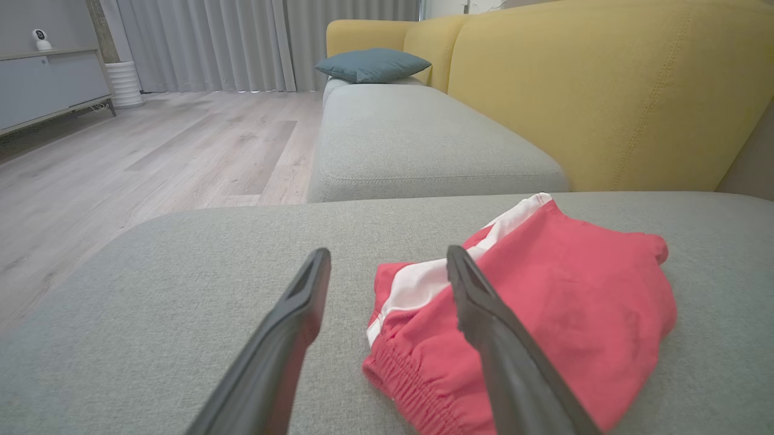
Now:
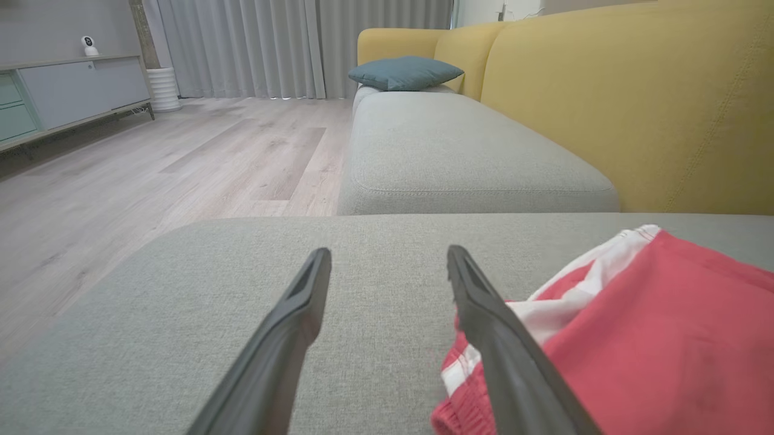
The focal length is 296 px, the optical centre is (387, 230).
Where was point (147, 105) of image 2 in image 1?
[108, 101]
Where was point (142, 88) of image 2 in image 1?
[101, 84]
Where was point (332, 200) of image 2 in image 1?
[304, 193]
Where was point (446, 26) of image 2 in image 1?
[415, 18]
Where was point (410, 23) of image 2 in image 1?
[379, 14]
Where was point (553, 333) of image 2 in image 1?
hidden
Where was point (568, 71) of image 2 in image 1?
[524, 63]
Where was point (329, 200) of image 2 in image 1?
[302, 193]
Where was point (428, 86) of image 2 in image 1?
[396, 78]
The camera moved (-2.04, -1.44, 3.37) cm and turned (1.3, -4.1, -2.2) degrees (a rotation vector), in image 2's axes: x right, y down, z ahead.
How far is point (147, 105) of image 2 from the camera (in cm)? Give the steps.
Same point in image 1: (108, 101)
Lens distortion: too large to triangulate
Depth by eye ≈ 238.9 cm
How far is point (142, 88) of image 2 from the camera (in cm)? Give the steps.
Same point in image 1: (101, 84)
Lens distortion: too large to triangulate
Depth by eye ≈ 227.3 cm
